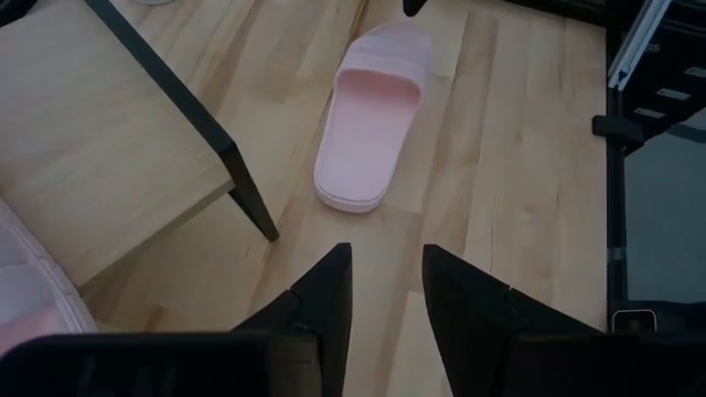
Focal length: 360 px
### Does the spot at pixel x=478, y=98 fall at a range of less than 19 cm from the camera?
no

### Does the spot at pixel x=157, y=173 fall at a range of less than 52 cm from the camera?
yes

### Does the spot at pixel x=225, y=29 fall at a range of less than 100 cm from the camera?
yes

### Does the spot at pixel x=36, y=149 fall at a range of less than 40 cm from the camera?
yes

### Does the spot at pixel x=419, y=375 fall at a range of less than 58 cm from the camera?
yes

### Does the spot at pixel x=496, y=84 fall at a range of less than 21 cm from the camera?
no

